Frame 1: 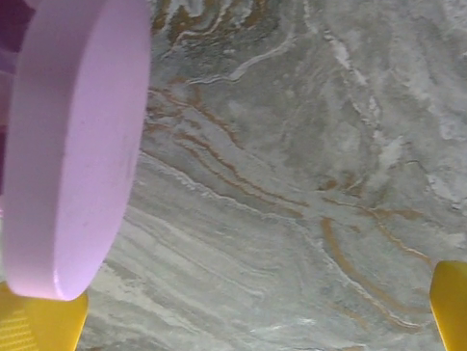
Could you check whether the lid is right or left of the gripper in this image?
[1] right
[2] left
2
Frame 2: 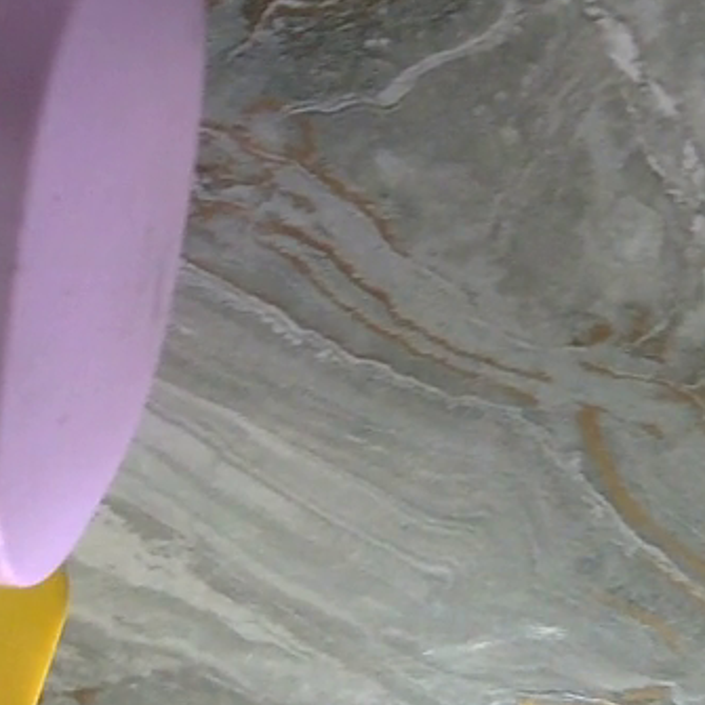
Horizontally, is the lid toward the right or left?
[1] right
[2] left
2
